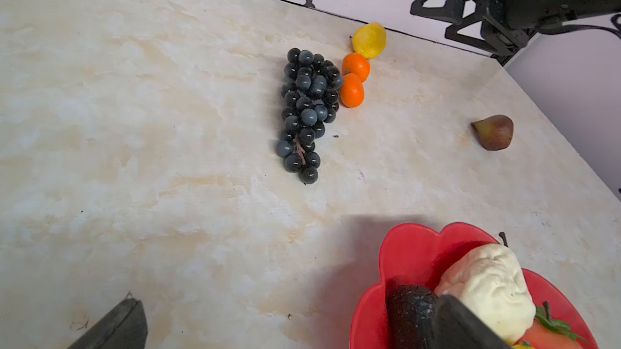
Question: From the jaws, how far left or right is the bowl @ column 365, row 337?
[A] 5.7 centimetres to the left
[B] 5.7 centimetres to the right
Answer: [B] 5.7 centimetres to the right

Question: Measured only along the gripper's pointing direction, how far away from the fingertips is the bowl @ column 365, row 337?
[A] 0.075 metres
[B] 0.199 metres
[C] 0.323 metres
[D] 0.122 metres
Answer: [A] 0.075 metres

